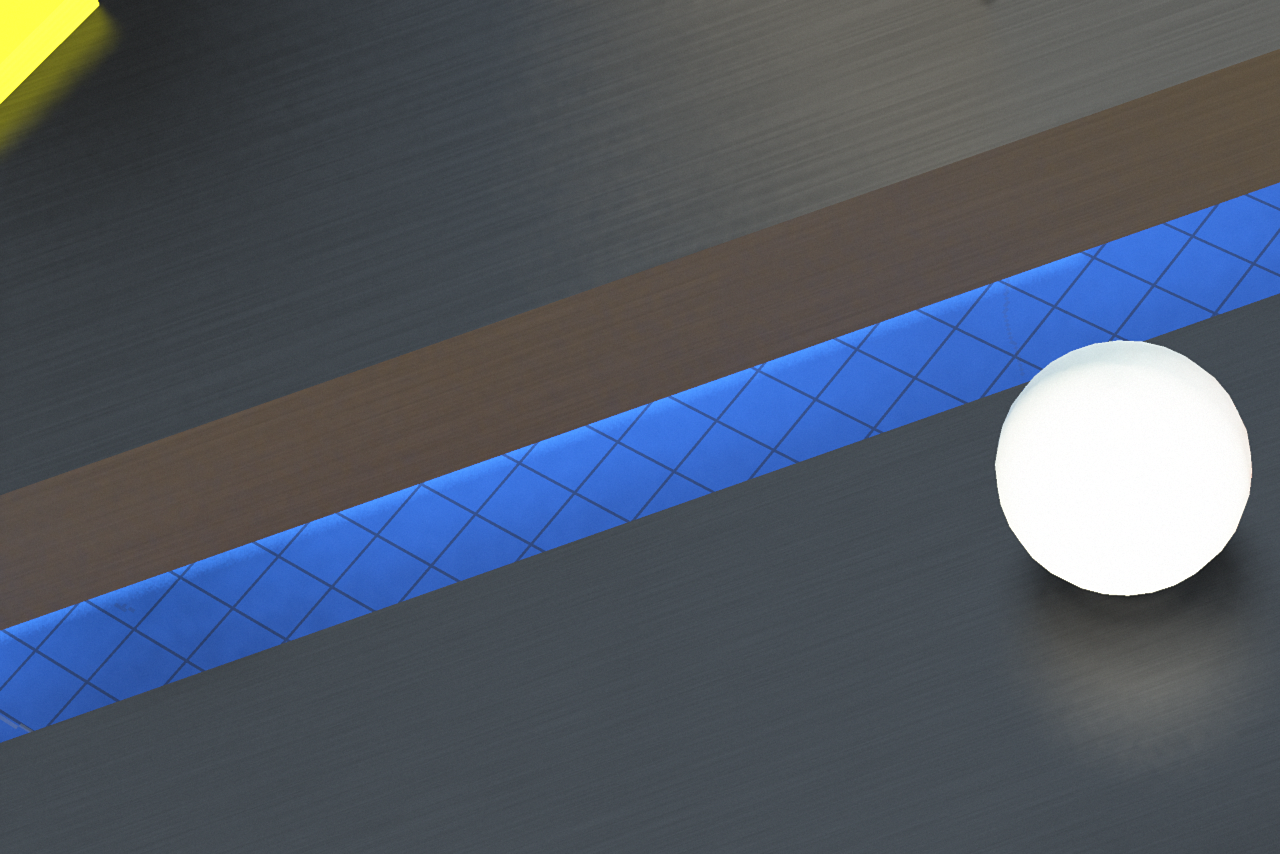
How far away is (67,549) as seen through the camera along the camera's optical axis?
0.313m

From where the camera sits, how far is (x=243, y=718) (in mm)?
665

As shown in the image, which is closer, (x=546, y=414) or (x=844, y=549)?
(x=546, y=414)

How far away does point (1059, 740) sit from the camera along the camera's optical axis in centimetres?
63.4

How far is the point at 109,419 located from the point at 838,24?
6.9 cm

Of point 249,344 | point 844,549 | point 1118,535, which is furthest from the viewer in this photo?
point 844,549

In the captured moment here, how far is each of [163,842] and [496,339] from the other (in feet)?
1.184

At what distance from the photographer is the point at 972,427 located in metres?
0.674

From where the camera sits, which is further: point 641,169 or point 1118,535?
point 1118,535

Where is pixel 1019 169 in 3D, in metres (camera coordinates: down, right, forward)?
(-0.021, 0.031, 0.311)

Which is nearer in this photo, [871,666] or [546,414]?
[546,414]

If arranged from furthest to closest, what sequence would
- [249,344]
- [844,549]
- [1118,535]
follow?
[844,549], [1118,535], [249,344]

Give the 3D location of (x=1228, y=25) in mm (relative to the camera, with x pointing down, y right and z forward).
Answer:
(-33, 48, 311)

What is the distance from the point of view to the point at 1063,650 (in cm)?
64.4

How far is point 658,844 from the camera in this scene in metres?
0.635

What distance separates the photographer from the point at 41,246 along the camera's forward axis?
0.320m

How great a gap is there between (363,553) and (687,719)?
0.277 ft

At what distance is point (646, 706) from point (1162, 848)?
93 mm

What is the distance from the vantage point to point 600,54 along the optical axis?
32.1 centimetres

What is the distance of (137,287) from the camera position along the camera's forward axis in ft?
1.034

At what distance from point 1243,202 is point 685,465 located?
117 mm

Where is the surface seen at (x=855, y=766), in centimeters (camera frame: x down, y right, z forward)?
(5.7, 3.6, 63.8)

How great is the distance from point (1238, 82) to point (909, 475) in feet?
1.187
